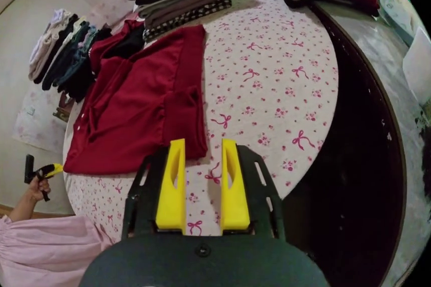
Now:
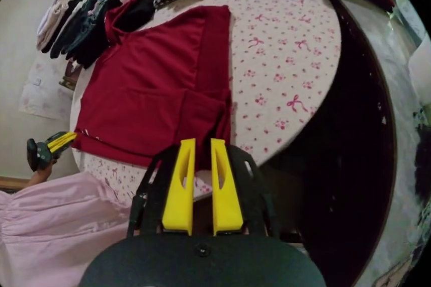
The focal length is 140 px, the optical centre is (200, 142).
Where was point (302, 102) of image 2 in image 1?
[307, 138]
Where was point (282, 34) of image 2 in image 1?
[277, 63]
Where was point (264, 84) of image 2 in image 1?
[264, 121]
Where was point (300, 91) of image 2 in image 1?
[304, 125]
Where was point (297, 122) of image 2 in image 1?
[304, 160]
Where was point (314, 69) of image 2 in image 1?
[316, 98]
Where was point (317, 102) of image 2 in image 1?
[323, 135]
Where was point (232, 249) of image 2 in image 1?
on the gripper
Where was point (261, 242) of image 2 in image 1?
on the gripper
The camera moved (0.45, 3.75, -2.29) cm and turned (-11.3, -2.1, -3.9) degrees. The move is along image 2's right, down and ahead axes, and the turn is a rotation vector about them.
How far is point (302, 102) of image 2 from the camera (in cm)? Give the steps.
Match in image 1: (307, 138)
Lens distortion: too large to triangulate
Depth ~ 20.7 cm
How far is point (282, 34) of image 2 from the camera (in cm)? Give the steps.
Match in image 1: (277, 63)
Lens distortion: too large to triangulate
Depth ~ 23.1 cm
